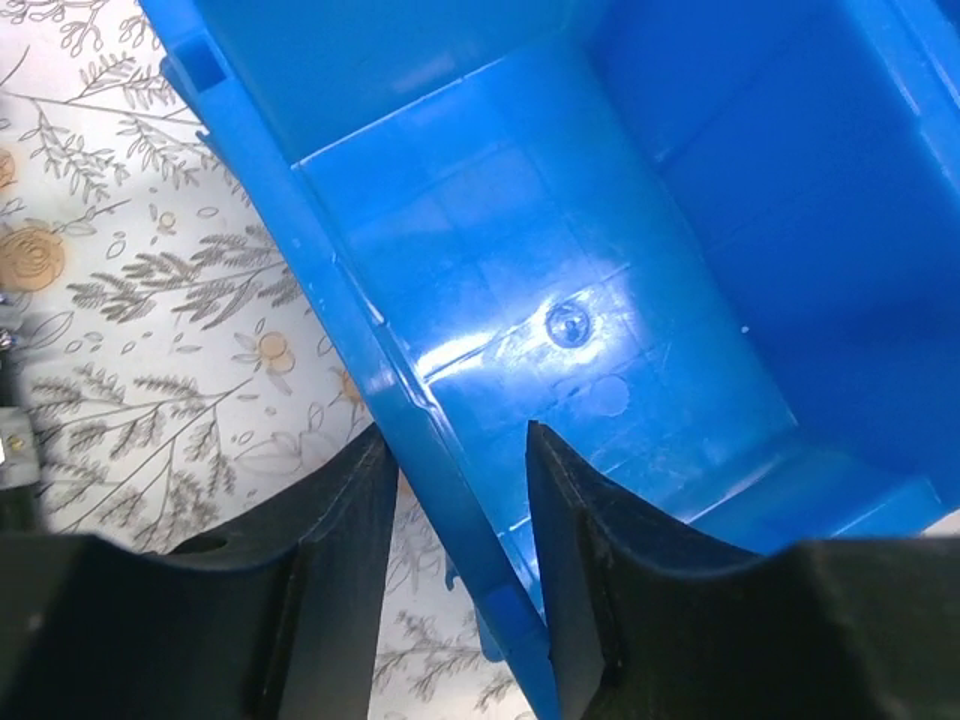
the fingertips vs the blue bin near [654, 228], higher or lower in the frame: lower
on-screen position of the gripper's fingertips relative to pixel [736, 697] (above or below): above
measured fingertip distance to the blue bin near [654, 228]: 14 cm
